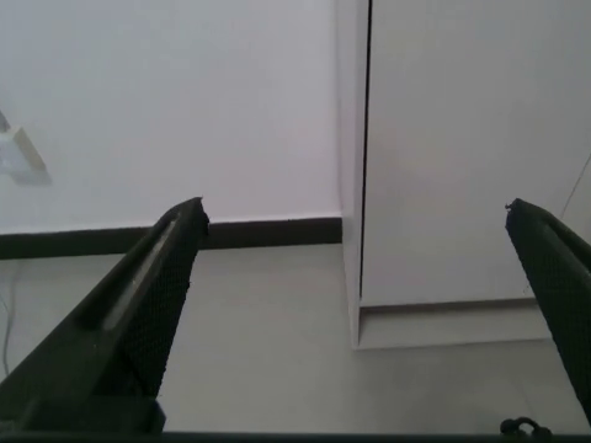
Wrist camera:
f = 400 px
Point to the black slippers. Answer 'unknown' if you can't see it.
unknown
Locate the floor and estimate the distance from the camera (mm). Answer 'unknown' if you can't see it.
253,332, 618 mm
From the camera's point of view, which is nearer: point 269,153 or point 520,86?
point 520,86
